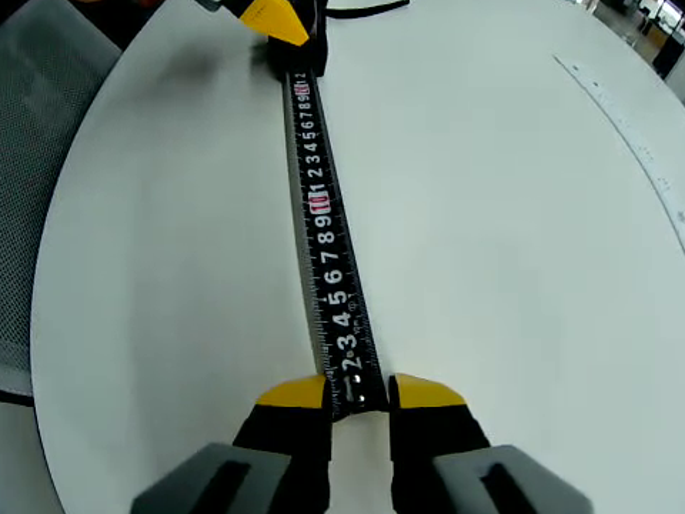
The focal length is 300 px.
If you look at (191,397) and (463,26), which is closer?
(191,397)

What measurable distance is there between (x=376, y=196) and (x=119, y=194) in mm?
180

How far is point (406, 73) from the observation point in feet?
0.702

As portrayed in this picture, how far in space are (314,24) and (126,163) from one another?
17.5 cm

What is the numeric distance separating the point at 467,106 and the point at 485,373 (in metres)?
0.192

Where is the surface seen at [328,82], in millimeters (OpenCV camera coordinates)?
(-13, -136, 207)

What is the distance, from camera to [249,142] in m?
0.183

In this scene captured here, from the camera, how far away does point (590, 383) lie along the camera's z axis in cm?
12.2

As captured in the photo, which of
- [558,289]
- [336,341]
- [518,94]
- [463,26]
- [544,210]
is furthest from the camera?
[463,26]

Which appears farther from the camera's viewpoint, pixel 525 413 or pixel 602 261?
pixel 602 261

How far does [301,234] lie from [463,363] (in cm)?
10.2

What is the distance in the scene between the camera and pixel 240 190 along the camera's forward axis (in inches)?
6.63

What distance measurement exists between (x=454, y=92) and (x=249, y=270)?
20.6cm

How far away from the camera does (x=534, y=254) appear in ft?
0.502

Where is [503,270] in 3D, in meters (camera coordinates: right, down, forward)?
(0.088, 0.009, 0.150)

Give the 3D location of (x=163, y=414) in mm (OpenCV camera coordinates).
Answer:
(-94, 83, 120)

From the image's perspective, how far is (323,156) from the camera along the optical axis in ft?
0.531

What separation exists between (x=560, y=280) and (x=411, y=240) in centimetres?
9.7

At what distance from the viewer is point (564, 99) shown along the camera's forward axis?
21.8 centimetres

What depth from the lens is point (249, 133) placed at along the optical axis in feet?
0.611

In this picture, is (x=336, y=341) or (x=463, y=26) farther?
(x=463, y=26)

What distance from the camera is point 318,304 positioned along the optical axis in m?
0.124

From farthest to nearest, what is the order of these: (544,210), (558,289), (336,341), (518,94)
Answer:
(518,94) → (544,210) → (558,289) → (336,341)
